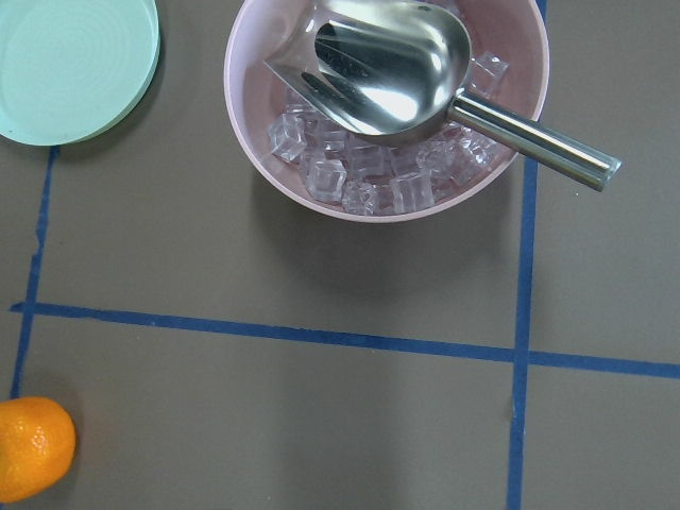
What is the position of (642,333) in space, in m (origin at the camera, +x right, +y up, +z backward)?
(0.219, -0.058, -0.356)

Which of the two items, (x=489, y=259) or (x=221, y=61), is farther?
(x=221, y=61)

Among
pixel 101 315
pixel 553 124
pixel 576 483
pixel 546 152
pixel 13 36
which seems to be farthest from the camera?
pixel 13 36

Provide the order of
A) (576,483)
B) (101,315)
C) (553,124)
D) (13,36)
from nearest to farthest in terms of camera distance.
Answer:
(576,483) → (553,124) → (101,315) → (13,36)

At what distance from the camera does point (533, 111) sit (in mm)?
292

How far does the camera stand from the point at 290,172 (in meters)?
0.34

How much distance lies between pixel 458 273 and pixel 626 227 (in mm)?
128

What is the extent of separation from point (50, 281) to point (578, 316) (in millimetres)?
427

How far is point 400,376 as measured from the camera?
0.37 m

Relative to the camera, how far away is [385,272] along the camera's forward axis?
38.4 cm

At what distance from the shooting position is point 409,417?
369mm

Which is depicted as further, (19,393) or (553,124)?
(19,393)

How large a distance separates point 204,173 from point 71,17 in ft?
0.65

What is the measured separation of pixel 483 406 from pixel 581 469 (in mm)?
79

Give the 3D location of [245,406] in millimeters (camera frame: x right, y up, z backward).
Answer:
(-75, -120, -385)

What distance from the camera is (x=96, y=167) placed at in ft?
1.40

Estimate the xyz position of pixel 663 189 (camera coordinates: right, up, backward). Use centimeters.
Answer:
(24.1, 4.8, -36.6)

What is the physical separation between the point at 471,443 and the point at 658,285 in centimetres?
18.0

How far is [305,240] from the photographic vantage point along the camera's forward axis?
0.40 meters

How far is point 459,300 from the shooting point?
14.75 inches

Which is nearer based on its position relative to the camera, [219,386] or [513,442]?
[513,442]

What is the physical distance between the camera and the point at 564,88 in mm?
384

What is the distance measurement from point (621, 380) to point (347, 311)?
0.671 feet
